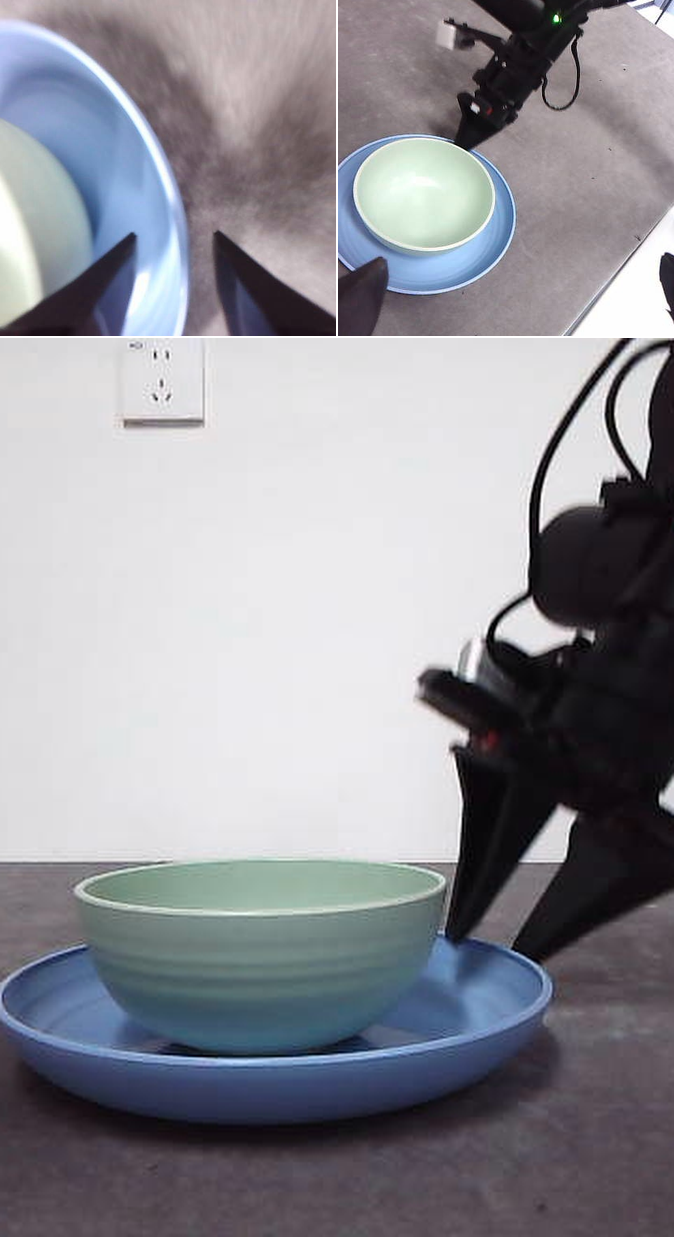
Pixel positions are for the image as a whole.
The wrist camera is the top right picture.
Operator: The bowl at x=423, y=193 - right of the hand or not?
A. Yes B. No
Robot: B
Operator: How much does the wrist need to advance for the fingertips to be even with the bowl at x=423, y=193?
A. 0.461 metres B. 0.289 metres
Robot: B
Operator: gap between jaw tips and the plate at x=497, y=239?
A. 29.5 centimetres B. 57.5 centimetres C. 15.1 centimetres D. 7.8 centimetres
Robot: A
